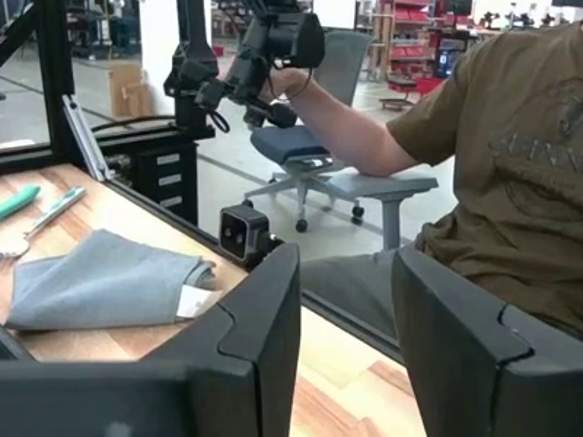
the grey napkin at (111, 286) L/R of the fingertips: left
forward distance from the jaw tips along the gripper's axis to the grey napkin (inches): 10.0
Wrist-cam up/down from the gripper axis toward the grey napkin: down
